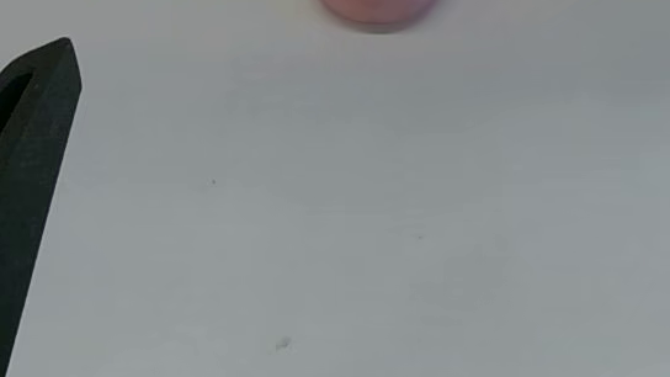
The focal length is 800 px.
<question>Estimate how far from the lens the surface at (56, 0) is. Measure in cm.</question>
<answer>Maybe 37.0 cm.</answer>
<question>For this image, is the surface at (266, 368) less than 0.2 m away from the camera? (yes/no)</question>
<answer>no</answer>
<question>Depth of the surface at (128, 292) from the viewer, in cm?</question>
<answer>Estimated at 27.6 cm.</answer>
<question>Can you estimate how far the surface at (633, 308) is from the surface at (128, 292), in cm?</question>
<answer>My estimate is 17.0 cm.</answer>
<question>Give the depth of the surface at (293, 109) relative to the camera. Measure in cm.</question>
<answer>Depth: 32.9 cm.</answer>
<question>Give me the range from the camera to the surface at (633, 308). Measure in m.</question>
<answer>Roughly 0.275 m.</answer>
